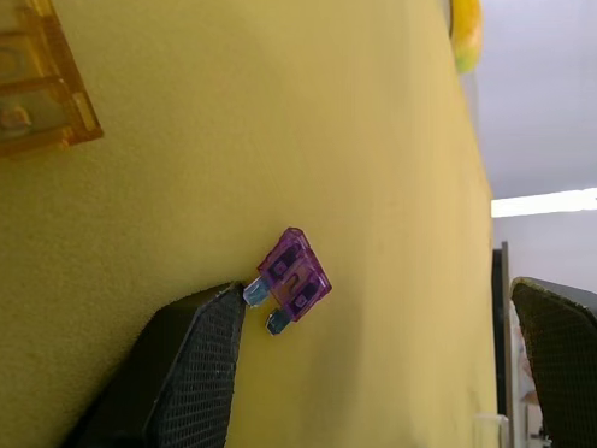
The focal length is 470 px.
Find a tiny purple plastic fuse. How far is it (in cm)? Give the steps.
Location: (295, 281)
Edges: (265, 259), (311, 308)
Size in pixels = √((311 − 265)² + (308 − 259)²) = 67 px
Real size ≈ 1.6 cm
Depth = focal length × real size / size in pixels = 470 × 1.6 / 67 = 11.2 cm
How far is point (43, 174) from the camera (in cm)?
6.1
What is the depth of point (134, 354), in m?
0.067
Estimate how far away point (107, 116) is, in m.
0.069
